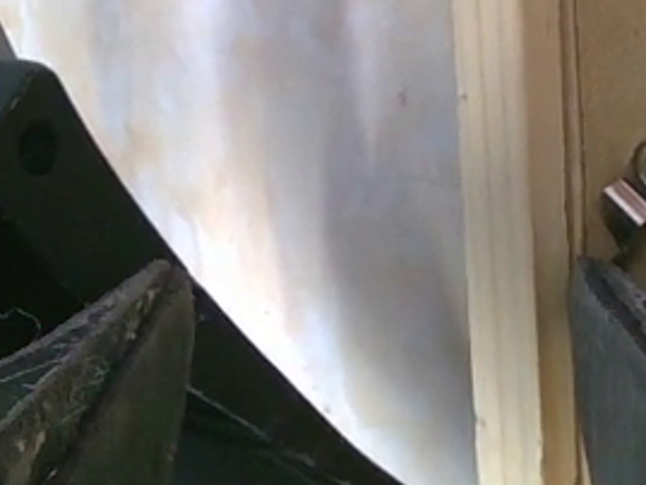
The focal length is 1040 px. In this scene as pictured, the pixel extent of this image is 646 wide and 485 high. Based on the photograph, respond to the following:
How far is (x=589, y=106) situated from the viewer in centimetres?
14.1

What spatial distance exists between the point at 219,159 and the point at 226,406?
0.104 metres

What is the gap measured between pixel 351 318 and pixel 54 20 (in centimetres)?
16.4

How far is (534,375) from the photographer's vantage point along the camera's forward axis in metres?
0.153

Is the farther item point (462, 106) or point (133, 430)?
point (462, 106)

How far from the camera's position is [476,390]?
0.164 meters

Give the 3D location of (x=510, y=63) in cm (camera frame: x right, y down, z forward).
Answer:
(2.6, -2.5, 14.1)

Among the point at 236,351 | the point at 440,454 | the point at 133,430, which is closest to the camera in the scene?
the point at 133,430

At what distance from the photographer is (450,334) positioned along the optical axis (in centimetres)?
19.5

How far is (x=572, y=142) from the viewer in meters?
0.144

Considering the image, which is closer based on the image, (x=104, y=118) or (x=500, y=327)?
(x=500, y=327)

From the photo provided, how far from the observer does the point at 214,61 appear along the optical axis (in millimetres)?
248

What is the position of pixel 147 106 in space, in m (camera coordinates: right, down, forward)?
(-0.047, -0.037, 0.286)

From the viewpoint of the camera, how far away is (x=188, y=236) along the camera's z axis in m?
0.280

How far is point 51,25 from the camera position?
0.332 m

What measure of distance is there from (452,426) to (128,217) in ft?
0.258

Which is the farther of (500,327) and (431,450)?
(431,450)

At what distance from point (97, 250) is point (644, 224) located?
77 mm

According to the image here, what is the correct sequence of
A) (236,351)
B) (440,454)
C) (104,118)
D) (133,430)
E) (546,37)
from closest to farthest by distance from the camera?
(133,430), (546,37), (236,351), (440,454), (104,118)

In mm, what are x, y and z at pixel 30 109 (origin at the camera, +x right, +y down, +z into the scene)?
(-39, -18, 143)

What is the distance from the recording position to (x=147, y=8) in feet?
0.898
